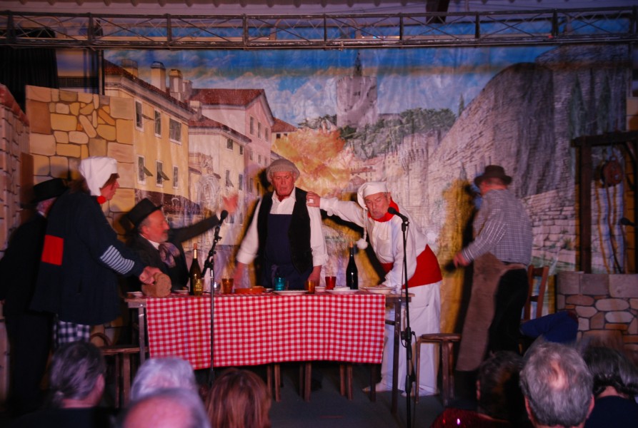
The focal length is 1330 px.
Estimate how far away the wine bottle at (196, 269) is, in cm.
859.8
